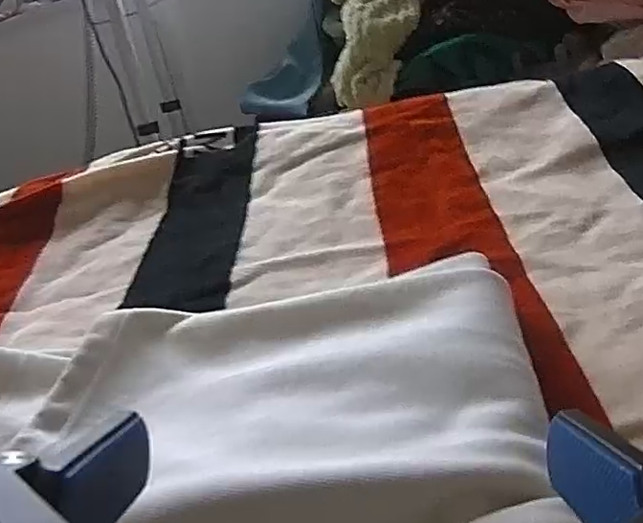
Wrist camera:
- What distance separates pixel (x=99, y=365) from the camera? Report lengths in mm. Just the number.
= 384
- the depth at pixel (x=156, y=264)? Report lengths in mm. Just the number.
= 589
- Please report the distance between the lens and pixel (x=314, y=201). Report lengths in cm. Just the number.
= 63.8
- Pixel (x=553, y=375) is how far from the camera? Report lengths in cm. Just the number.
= 34.5
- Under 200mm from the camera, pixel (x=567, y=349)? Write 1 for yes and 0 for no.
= 0
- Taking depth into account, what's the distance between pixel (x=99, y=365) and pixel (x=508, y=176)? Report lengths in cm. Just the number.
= 37.1
